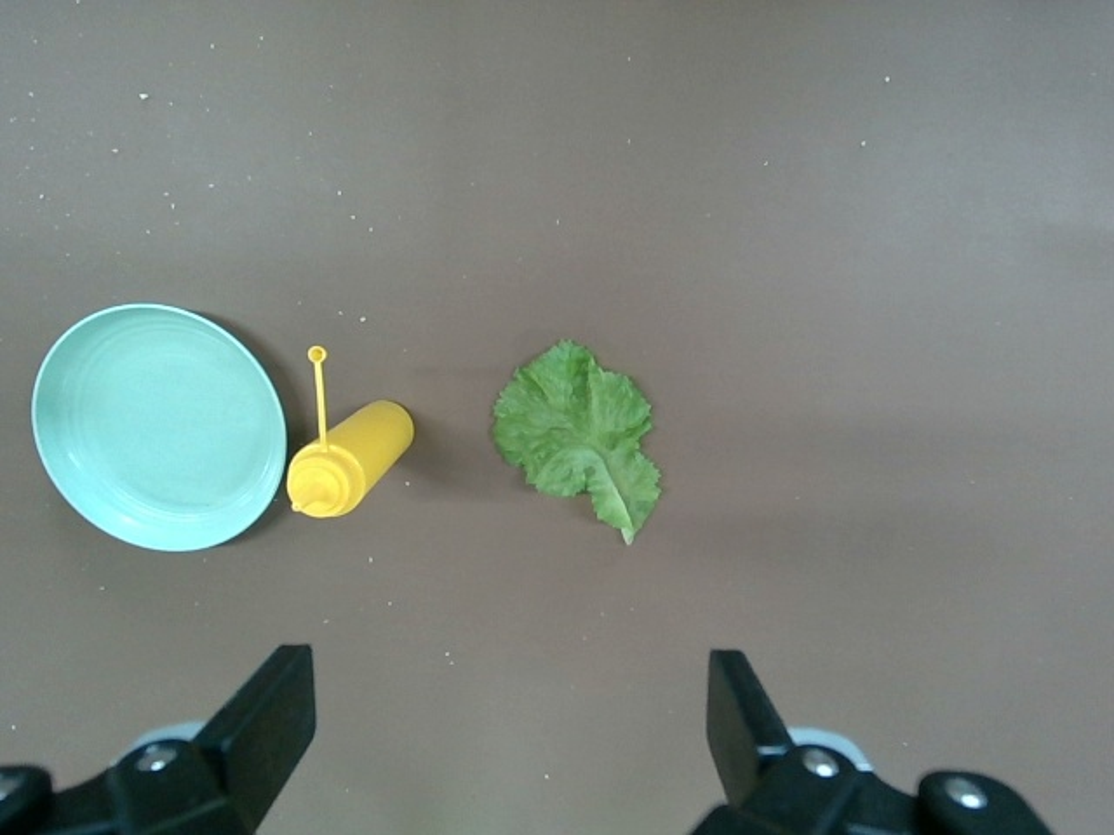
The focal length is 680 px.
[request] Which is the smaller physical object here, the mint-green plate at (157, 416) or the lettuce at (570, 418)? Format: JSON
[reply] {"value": "lettuce"}
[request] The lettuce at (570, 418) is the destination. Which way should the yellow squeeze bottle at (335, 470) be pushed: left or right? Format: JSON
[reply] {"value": "right"}
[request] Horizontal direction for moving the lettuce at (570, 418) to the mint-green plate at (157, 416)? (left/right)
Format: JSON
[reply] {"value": "left"}
